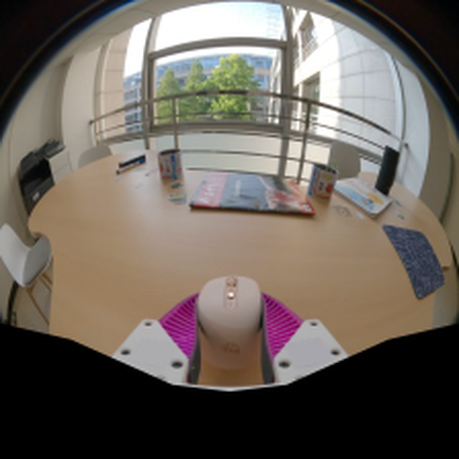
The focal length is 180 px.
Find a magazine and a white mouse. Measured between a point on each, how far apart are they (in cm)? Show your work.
Magazine: at (218, 189), depth ≈ 44.7 cm
White mouse: at (230, 310), depth ≈ 11.0 cm
Offset across the image ≈ 15.6 cm
Depth offset = 44.7 - 11.0 = 33.7 cm
Total distance = sqrt(offset across the image^2 + depth offset^2) = sqrt(15.6^2 + 33.7^2) = 37.1 cm
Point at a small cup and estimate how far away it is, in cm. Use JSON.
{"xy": [324, 177], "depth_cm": 39.2}
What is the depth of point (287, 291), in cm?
22.7
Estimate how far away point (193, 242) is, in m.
0.30
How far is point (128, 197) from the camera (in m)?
0.43
